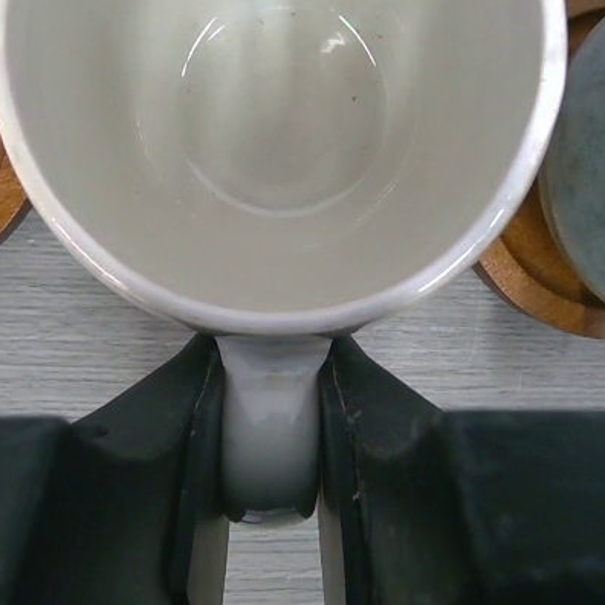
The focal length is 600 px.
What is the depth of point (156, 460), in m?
0.061
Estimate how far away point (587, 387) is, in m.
0.197
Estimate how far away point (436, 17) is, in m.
0.117
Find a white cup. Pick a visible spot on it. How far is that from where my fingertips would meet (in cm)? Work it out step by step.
Where the fingertips would meet: pixel (273, 320), depth ~ 14.9 cm
White cup: pixel (278, 87), depth ~ 14.9 cm
Ahead = object depth - fingertip depth = 14.9 - 14.9 = 0.0 cm
Right of the fingertips ~ 0.1 cm
Down from the fingertips ~ -5.8 cm
Total distance = sqrt(ahead**2 + right**2 + down**2) = sqrt(0.0**2 + 0.1**2 + (-5.8)**2) = 5.8 cm
